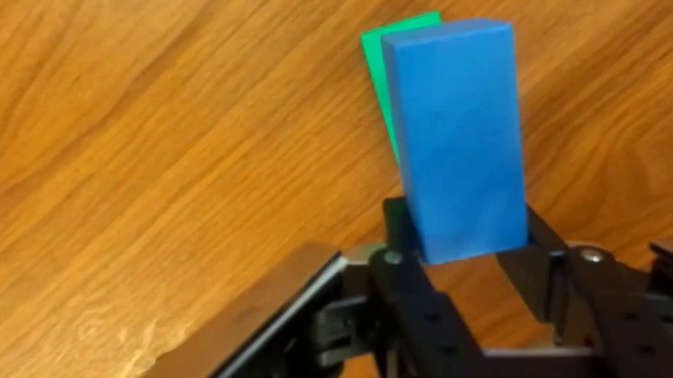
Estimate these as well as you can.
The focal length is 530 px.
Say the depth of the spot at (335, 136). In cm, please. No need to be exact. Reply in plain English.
From where the picture was taken, the spot at (335, 136) is about 21 centimetres away.
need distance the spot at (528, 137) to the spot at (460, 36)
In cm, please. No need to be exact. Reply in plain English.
Straight-line distance, the spot at (528, 137) to the spot at (460, 36): 9 centimetres.
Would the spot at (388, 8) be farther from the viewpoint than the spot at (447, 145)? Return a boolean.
True
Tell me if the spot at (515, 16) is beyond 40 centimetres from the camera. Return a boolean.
False
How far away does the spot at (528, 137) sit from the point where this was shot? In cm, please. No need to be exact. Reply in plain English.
In camera coordinates, the spot at (528, 137) has a depth of 20 centimetres.
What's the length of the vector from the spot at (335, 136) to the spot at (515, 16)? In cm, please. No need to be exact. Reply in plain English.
The spot at (335, 136) and the spot at (515, 16) sit about 8 centimetres from each other.
